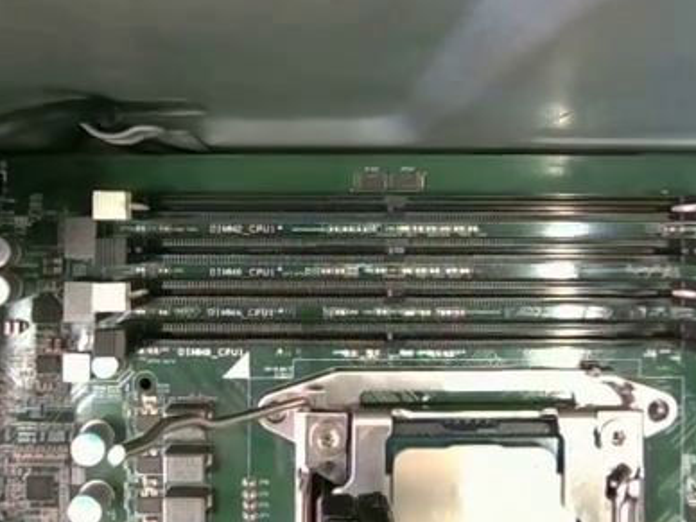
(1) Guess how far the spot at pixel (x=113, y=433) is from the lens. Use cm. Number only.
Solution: 17.3
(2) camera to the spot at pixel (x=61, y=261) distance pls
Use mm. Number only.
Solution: 170
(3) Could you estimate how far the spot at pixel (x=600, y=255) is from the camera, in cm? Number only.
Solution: 17.7
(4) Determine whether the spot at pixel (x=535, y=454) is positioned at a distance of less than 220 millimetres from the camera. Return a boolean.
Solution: true
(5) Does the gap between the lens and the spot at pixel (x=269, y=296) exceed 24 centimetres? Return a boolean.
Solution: false
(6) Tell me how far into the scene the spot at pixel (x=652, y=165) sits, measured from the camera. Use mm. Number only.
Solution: 177
